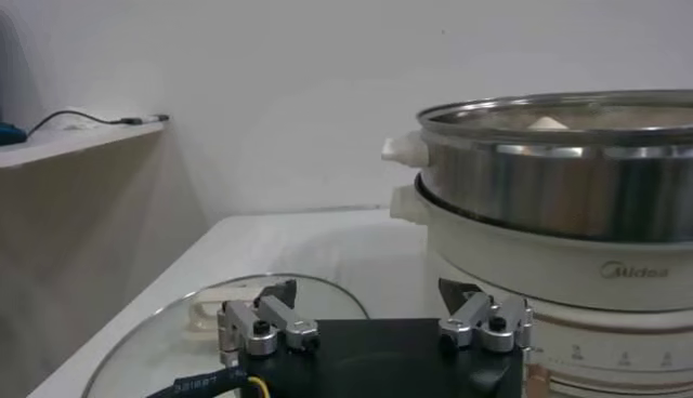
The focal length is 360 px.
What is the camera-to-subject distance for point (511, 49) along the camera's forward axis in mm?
625

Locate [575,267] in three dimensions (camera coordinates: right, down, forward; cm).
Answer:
(16.3, 4.5, 25.2)

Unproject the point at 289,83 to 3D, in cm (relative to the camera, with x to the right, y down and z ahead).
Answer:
(-11.0, -23.4, 68.9)

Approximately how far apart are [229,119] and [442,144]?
540 millimetres

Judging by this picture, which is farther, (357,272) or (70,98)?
(70,98)

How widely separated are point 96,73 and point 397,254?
2.314 ft

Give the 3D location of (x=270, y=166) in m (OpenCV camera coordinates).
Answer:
(-0.161, -0.082, 0.751)

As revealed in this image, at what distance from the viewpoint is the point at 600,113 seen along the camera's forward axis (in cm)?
43.3

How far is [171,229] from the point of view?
830 mm

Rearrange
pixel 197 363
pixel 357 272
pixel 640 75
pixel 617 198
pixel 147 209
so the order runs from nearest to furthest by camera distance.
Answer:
pixel 617 198 < pixel 197 363 < pixel 357 272 < pixel 640 75 < pixel 147 209

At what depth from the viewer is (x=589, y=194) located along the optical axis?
0.24 m

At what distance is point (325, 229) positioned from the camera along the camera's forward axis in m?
0.68

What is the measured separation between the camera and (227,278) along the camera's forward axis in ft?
1.75

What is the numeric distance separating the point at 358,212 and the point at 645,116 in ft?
1.56

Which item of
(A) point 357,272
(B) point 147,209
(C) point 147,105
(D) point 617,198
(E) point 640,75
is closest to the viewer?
(D) point 617,198

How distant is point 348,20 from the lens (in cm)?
63.9

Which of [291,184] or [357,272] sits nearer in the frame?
[357,272]

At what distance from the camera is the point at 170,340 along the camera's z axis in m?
0.41

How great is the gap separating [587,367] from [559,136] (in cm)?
17.7

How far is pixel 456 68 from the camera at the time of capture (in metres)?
0.65

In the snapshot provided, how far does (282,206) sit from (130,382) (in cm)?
46.8

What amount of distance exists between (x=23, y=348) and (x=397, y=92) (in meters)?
1.25

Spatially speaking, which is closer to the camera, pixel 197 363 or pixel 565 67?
pixel 197 363
